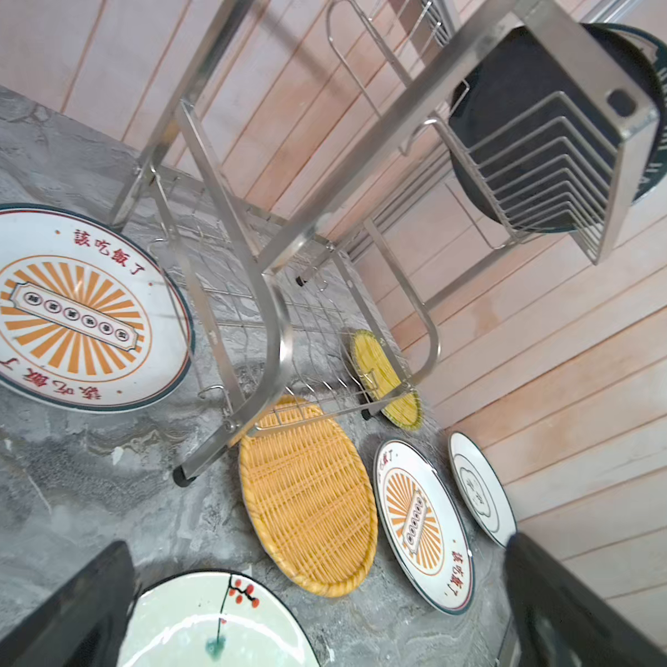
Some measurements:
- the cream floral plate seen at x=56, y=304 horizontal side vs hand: left
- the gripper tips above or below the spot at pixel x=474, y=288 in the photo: below
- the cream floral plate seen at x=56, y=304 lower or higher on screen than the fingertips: higher
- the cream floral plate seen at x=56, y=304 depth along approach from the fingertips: 0.21 meters
